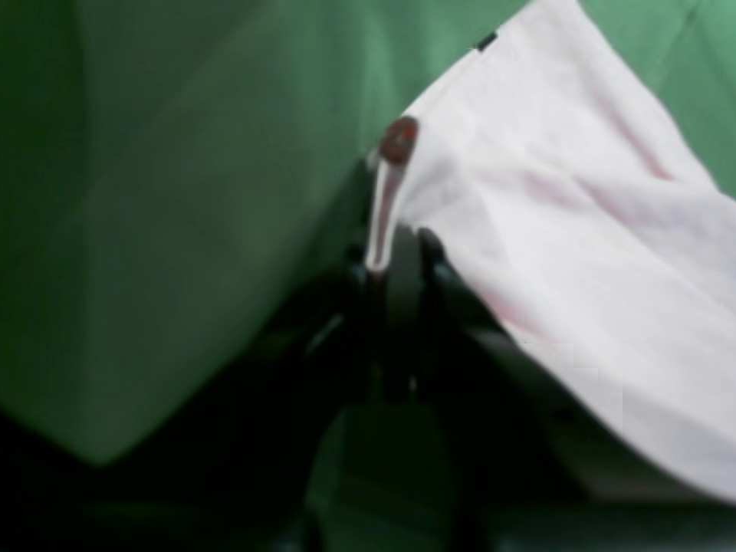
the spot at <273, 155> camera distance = 0.229 metres
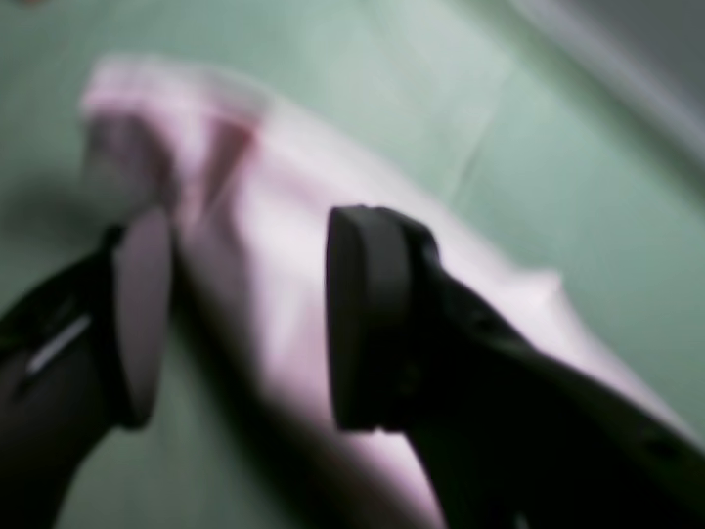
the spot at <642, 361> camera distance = 0.389 metres
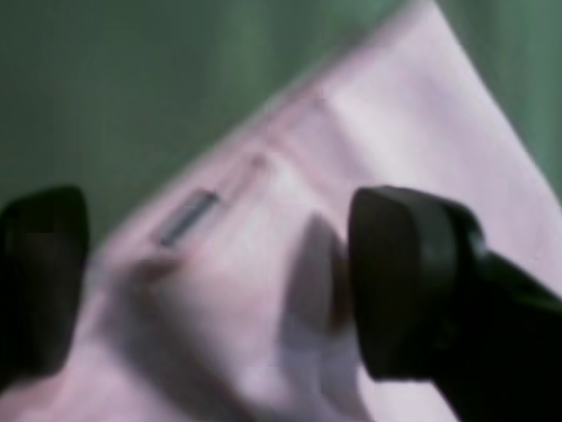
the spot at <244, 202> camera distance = 0.124 metres
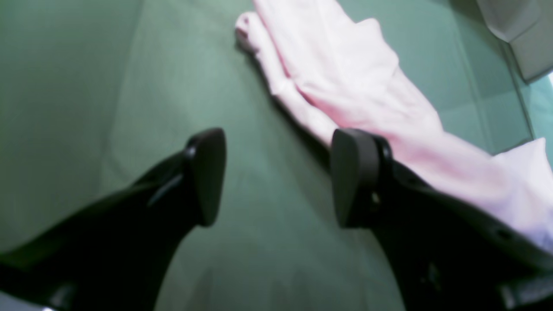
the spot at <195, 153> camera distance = 0.081 metres
